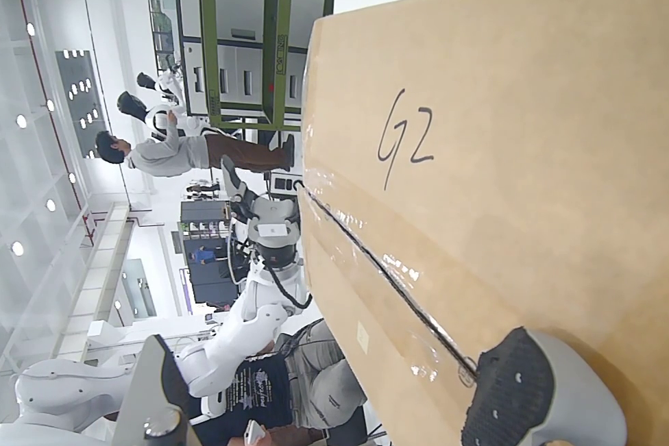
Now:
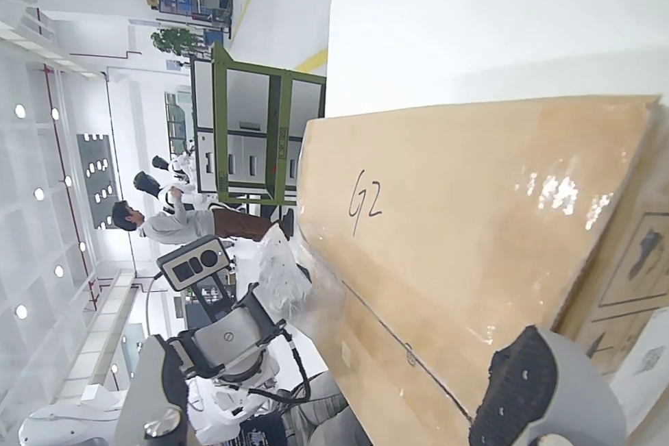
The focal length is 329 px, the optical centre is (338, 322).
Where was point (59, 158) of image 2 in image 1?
[39, 80]
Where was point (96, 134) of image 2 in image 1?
[76, 50]
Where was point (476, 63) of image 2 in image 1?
out of view
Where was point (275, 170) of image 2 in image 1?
[273, 88]
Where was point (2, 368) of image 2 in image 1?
[5, 306]
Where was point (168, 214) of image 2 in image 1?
[158, 141]
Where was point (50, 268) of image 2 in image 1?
[41, 203]
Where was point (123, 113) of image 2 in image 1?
[103, 24]
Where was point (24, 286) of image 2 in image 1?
[17, 222]
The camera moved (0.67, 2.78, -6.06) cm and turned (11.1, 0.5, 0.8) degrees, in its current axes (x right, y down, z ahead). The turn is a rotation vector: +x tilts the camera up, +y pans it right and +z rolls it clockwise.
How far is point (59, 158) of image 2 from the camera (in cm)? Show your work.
In image 1: (39, 80)
Lens distortion: too large to triangulate
Estimated depth ≈ 523.1 cm
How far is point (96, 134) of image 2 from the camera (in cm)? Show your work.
In image 1: (76, 50)
Lens distortion: too large to triangulate
Estimated depth ≈ 539.1 cm
